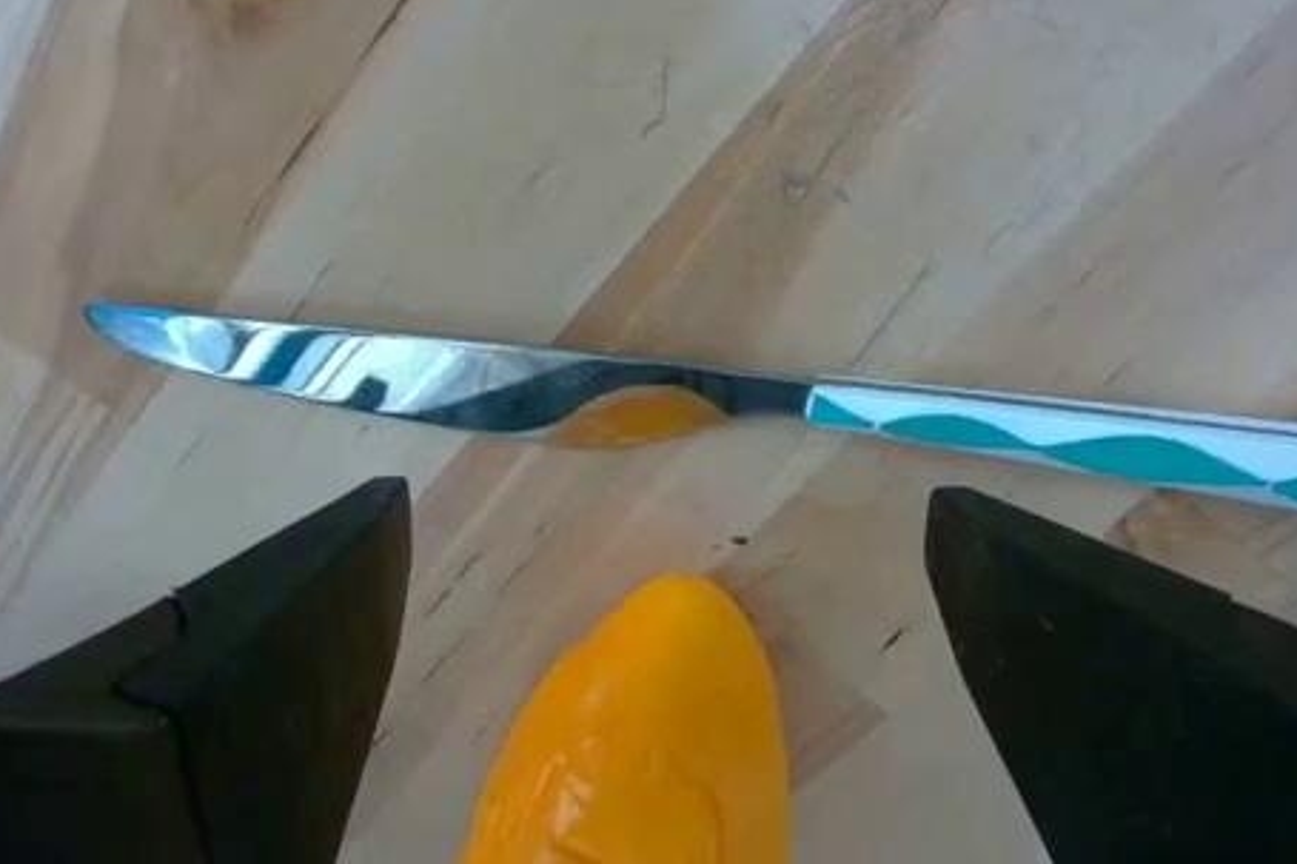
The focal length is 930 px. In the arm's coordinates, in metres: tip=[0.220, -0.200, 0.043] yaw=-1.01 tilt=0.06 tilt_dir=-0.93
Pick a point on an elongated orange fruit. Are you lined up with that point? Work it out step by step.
Elongated orange fruit: pixel (631, 728)
Where the gripper would land: (637, 397)
Error right in the picture ≈ -0.004 m
Error up in the picture ≈ -0.035 m
Picture right, in the arm's axes = (cos(yaw), sin(yaw)) = (cos(-1.01), sin(-1.01)) = (0.532, -0.847)
Picture up, in the arm's axes = (-sin(yaw), cos(yaw)) = (0.847, 0.532)
Move = error right × picture right + error up × picture up = -0.004 × (0.532, -0.847) + (-0.035) × (0.847, 0.532) = (-0.032, -0.015) m
Target = tip + move = (0.220, -0.200) + (-0.032, -0.015) = (0.188, -0.215) m
Length of the move = √((-0.032)² + (-0.015)²) = 0.035 m
Lined up (within 0.02 m)? 0.035 ≥ 0.02, so no
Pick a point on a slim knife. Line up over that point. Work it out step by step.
Slim knife: pixel (810, 403)
Where the gripper would land: (637, 397)
Error right in the picture ≈ 0.026 m
Error up in the picture ≈ 0.000 m
Picture right, in the arm's axes = (cos(yaw), sin(yaw)) = (cos(-1.01), sin(-1.01)) = (0.532, -0.847)
Picture up, in the arm's axes = (-sin(yaw), cos(yaw)) = (0.847, 0.532)
Move = error right × picture right + error up × picture up = 0.026 × (0.532, -0.847) + 0.000 × (0.847, 0.532) = (0.014, -0.022) m
Target = tip + move = (0.220, -0.200) + (0.014, -0.022) = (0.234, -0.222) m
Length of the move = √(0.014² + (-0.022)²) = 0.026 m
Already lined up (within 0.02 m)? 0.026 ≥ 0.02, so no
